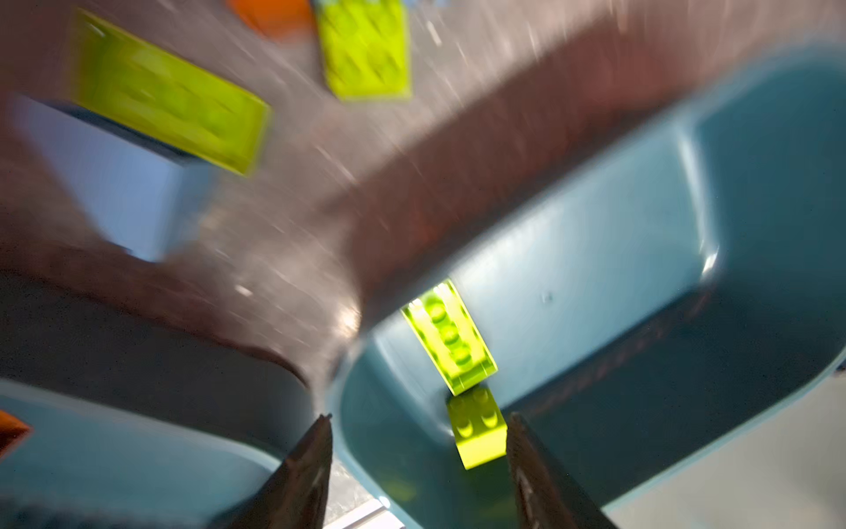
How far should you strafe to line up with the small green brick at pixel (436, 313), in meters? Something like 0.011m right.
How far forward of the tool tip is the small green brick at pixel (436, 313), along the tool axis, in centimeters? 7.7cm from the fingertips.
